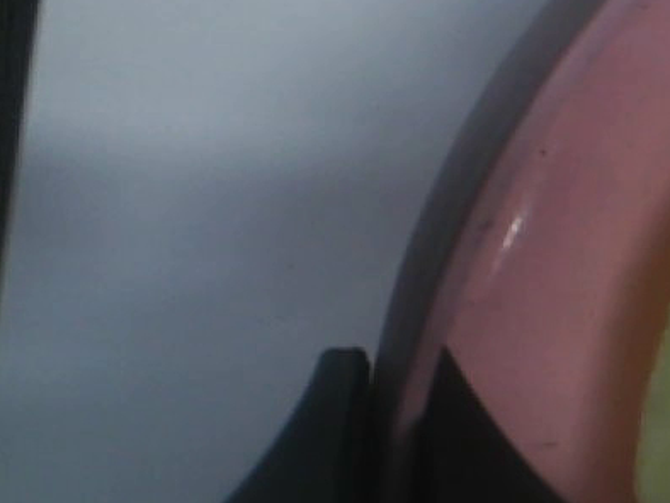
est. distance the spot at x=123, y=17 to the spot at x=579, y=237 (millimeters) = 132
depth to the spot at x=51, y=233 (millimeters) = 213
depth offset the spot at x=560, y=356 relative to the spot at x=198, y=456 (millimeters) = -125
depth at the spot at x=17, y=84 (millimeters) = 200
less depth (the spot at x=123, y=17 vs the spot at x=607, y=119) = spot at x=607, y=119
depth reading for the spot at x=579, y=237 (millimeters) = 116
